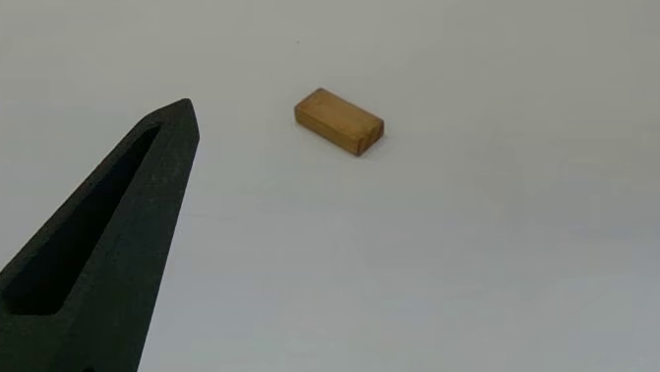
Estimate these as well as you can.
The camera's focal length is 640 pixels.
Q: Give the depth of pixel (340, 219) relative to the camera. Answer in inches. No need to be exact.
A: 15 inches
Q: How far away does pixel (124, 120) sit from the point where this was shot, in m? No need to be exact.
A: 0.47 meters
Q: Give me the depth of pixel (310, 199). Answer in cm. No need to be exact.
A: 41 centimeters
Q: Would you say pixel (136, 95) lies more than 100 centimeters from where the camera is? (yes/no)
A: No
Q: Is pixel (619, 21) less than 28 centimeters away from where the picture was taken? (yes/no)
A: No
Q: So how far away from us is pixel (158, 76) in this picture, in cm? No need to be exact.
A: 51 centimeters
